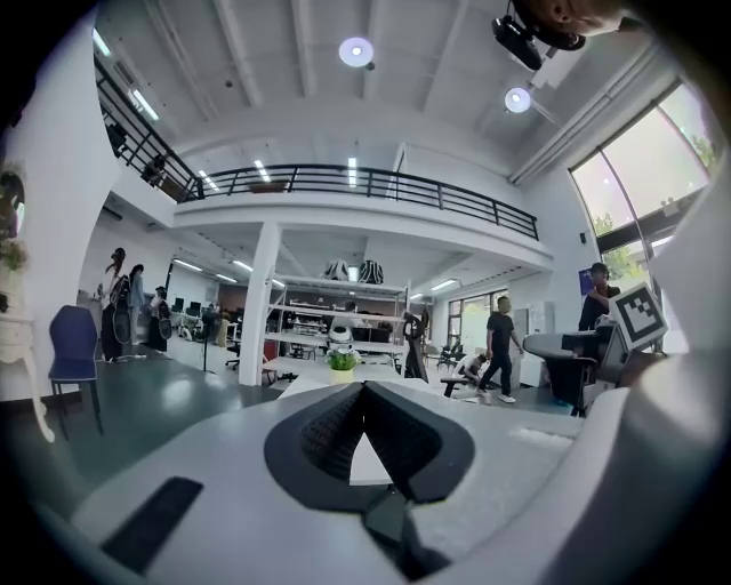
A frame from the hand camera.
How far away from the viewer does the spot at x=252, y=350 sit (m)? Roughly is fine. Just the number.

1.8

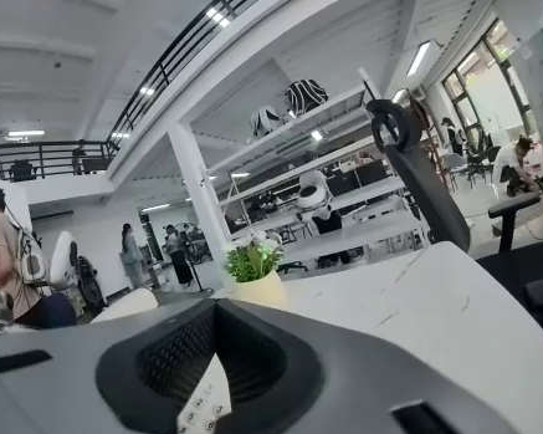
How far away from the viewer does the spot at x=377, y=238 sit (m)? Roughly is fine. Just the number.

1.6

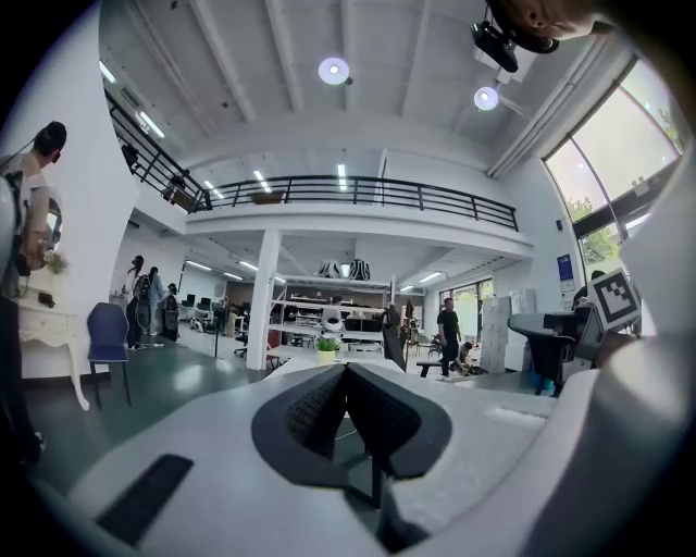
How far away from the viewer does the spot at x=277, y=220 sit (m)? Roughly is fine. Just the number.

2.2

